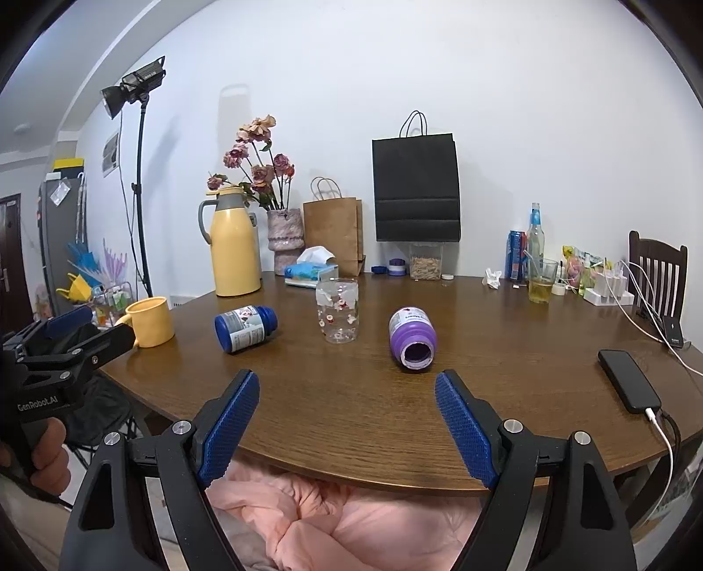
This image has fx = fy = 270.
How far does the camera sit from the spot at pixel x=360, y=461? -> 20.5 centimeters.
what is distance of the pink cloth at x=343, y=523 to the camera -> 23.6 centimeters.
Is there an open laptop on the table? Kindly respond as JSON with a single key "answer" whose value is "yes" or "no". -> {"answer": "no"}
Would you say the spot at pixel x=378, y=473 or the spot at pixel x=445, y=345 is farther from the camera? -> The spot at pixel x=445, y=345.
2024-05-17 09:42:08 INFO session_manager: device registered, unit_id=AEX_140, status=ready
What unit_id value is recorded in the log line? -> The unit_id is AEX_140.
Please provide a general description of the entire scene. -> The image shows an indoor room with a dark brown table against a white wall, holding assorted containers and household items. Two black gripper jaws with blue pads extend into the foreground, and a pink cloth lies below the table edge. A lamp on a tall stand is at the left, and a dark chair is at the right.
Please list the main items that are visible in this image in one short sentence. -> Visible items include a yellow jug, a yellow mug, a blue bottle, a purple bottle, a patterned glass, a vase of flowers, two paper bags, a tissue pack and a phone.
